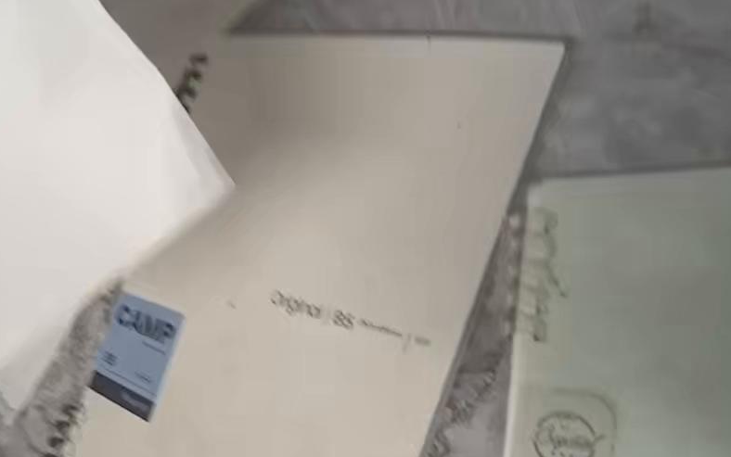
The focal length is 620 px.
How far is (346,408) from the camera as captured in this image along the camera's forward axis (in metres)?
0.274

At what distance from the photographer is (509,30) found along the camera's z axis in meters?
0.320

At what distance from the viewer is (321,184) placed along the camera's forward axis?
12.72 inches

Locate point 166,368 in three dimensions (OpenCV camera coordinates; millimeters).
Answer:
(-106, 69, 318)

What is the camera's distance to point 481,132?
0.304 metres

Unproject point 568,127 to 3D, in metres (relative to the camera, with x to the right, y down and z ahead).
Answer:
(0.076, -0.035, 0.293)

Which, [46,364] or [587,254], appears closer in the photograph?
[587,254]

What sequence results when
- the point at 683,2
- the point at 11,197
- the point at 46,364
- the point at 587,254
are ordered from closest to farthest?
the point at 11,197 → the point at 587,254 → the point at 683,2 → the point at 46,364

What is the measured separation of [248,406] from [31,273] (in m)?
0.121

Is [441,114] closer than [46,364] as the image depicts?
Yes

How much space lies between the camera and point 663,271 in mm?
257

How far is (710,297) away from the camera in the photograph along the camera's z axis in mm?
249

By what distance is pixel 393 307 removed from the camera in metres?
0.285

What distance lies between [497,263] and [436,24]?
120 millimetres

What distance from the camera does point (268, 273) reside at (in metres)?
0.315

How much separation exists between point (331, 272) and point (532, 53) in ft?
0.392

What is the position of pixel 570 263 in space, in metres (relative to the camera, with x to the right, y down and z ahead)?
(0.074, 0.015, 0.269)

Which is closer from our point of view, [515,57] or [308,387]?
[308,387]

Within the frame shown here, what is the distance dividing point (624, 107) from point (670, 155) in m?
0.025

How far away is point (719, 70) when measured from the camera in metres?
0.279

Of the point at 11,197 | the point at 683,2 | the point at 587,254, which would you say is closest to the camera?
the point at 11,197

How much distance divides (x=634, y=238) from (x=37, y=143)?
0.724 ft

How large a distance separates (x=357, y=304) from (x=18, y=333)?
5.86 inches
